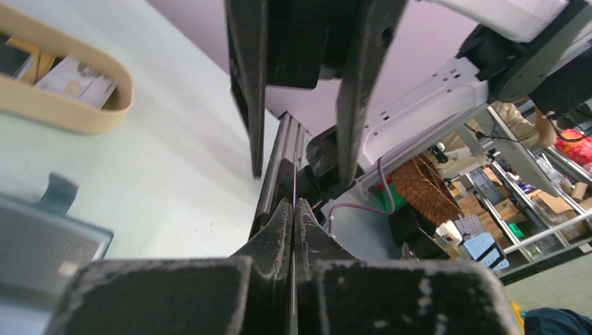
Question: For the beige oval tray at pixel column 76, row 118 and point column 125, row 130, which is farther from the camera?
Answer: point column 125, row 130

Question: distance from camera to point column 109, row 175?
Answer: 12.0 inches

Question: Estimate depth: point column 399, row 257.
Answer: 29.0 inches

Question: Give an estimate of the distance between point column 125, row 130 and the beige oval tray at pixel column 76, row 118.
Answer: 2.7 inches

